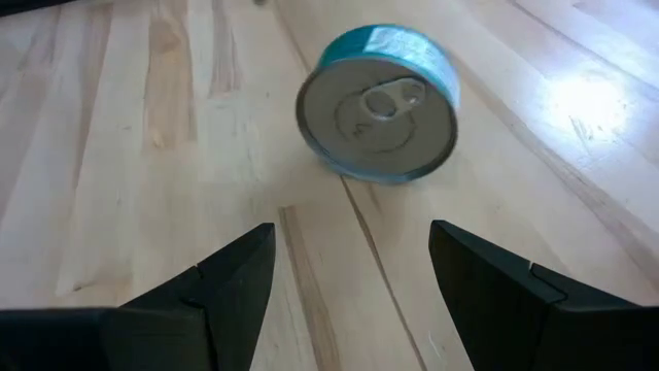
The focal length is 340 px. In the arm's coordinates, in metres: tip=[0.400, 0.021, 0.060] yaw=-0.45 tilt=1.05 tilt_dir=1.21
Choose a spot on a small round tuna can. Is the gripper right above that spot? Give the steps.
Small round tuna can: pixel (378, 97)
Spot straight below the gripper: (372, 312)
Error right in the image ≈ 0.012 m
Error up in the image ≈ 0.078 m
Image right, in the arm's axes = (cos(yaw), sin(yaw)) = (cos(-0.45), sin(-0.45)) = (0.900, -0.435)
Image up, in the arm's axes = (-sin(yaw), cos(yaw)) = (0.435, 0.900)
Move = error right × image right + error up × image up = 0.012 × (0.900, -0.435) + 0.078 × (0.435, 0.900) = (0.045, 0.065) m
New position = tip + move = (0.400, 0.021) + (0.045, 0.065) = (0.445, 0.086) m
Distance to move = √(0.045² + 0.065²) = 0.079 m
Lined up (within 0.02 m)? 0.079 ≥ 0.02, so no
